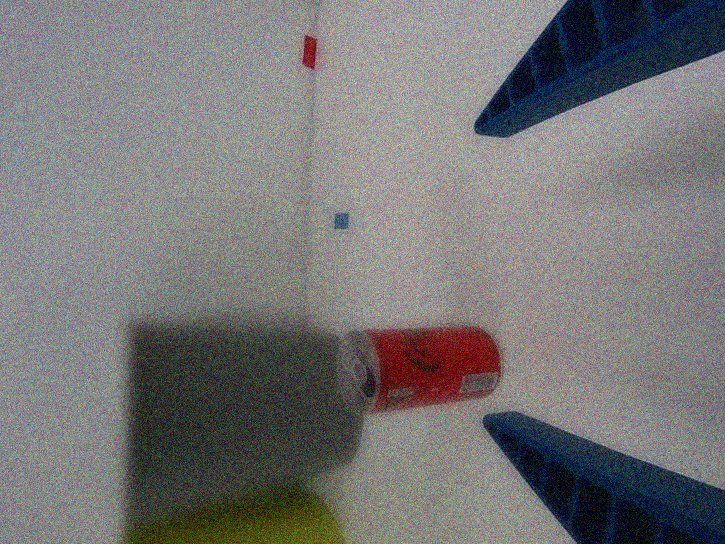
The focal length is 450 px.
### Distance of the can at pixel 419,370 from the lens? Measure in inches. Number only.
10.7

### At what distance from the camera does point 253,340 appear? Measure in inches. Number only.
18.4

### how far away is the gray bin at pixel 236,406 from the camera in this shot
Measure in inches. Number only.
16.2

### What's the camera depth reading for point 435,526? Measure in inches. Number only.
14.4

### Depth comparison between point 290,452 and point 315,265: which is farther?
point 315,265

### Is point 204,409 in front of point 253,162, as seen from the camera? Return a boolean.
True

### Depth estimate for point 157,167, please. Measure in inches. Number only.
21.4

